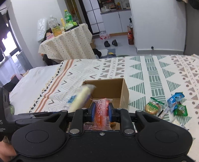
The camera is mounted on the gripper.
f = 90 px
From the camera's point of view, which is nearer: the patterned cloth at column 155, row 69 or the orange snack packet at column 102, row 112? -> The orange snack packet
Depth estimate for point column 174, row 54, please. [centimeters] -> 121.3cm
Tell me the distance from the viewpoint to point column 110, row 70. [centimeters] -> 53.1cm
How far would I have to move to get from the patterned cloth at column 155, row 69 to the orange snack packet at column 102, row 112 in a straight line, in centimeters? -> 43.0cm
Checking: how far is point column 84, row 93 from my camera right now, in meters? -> 0.223m
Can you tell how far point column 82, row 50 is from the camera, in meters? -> 0.913m
